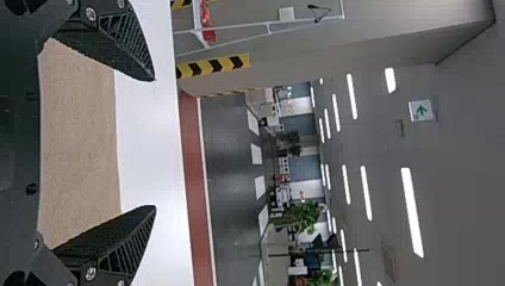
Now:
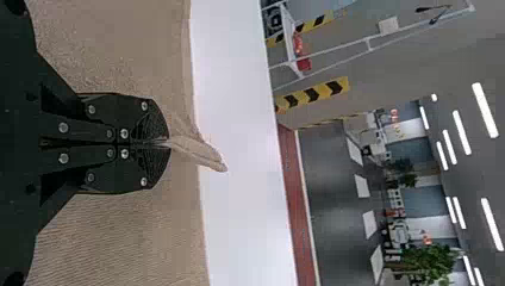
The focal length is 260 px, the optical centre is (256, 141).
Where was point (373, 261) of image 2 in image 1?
[260, 218]
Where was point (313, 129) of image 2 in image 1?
[215, 98]
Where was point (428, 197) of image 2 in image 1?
[308, 164]
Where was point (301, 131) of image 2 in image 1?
[203, 99]
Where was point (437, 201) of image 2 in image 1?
[314, 168]
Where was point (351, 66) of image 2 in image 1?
[253, 44]
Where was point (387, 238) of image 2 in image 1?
[273, 199]
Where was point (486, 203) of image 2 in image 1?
[345, 168]
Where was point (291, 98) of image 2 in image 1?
[194, 66]
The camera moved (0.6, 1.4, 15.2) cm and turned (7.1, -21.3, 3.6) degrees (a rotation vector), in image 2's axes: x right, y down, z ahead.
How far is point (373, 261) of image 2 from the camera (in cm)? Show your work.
In image 1: (260, 218)
Lens distortion: small
With the camera's turn undone = (260, 218) rotated by (-7.1, 21.3, -3.6) degrees = (372, 260)
Parallax in x = 372 - 373 = -1 px, too small to triangulate
Depth ≈ 589.4 cm
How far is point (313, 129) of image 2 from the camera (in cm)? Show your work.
In image 1: (215, 98)
Lens distortion: small
With the camera's turn undone = (215, 98) rotated by (-7.1, 21.3, -3.6) degrees = (311, 130)
Parallax in x = 311 - 313 = -2 px, too small to triangulate
Depth ≈ 405.6 cm
